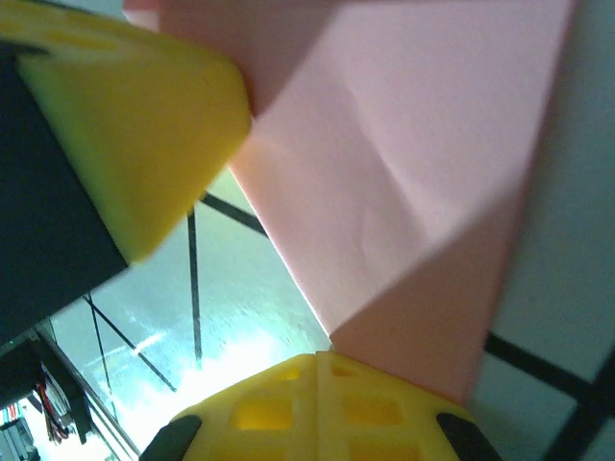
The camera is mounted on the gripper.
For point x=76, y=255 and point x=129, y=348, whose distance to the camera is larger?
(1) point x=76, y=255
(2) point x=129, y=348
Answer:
(2) point x=129, y=348
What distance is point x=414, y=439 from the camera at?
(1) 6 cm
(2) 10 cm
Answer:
(1) 6 cm
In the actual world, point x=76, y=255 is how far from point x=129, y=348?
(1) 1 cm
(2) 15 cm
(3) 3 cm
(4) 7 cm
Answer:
(2) 15 cm
